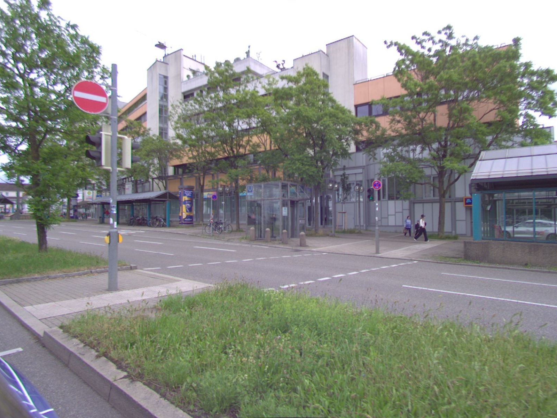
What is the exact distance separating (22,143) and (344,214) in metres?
22.7

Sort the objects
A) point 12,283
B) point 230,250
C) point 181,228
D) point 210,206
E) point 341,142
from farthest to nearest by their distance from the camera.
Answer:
point 210,206 > point 181,228 > point 341,142 > point 230,250 > point 12,283

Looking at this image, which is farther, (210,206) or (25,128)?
(210,206)

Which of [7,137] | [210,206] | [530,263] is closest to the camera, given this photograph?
[7,137]

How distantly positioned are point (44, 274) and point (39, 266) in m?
0.47

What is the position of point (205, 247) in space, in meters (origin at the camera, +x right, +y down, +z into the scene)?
(-3.68, 1.91, 17.77)

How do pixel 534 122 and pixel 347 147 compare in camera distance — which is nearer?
pixel 534 122

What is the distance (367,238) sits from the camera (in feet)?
78.1

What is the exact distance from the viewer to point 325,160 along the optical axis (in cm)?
2364

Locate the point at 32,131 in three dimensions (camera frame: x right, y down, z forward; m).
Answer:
(-6.51, -2.00, 9.48)

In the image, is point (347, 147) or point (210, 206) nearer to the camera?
point (347, 147)

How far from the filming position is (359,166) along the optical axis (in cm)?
3305

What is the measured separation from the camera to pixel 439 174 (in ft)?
94.0

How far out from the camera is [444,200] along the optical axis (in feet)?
79.1

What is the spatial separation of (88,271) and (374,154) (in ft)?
89.4

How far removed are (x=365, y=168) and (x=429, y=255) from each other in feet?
62.8

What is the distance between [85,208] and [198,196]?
49.5 m

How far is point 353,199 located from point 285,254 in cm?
2005

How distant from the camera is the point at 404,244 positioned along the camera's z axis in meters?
19.9

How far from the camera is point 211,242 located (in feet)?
71.4

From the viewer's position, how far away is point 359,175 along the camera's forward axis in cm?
3307

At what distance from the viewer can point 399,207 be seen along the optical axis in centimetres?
3010

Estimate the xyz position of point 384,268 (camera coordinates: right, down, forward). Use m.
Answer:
(3.34, 1.81, 10.77)
